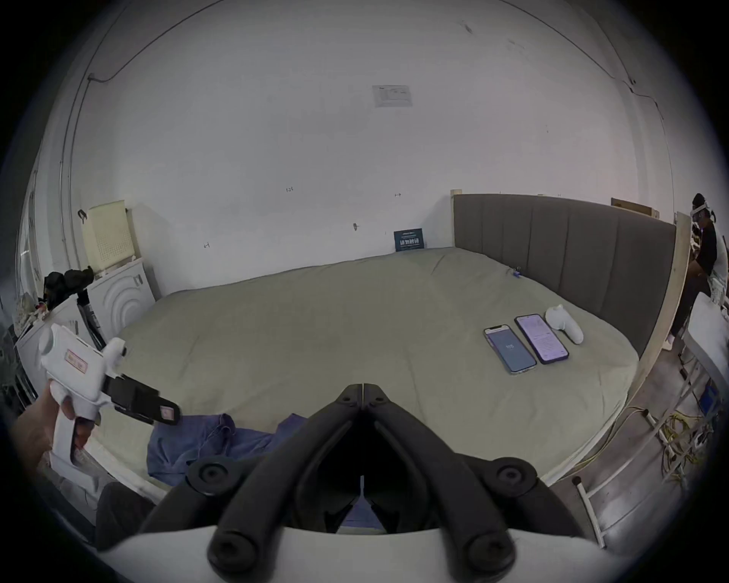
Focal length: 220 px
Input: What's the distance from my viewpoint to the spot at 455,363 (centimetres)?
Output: 38.6 centimetres.
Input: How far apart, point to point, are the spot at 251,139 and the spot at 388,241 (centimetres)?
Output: 102.8 centimetres.
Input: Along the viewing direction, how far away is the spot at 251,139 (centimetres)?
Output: 93.2 centimetres.
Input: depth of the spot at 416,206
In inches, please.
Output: 46.2 inches.
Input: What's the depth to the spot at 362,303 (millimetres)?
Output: 673 millimetres.
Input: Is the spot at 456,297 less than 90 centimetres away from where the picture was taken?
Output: Yes.
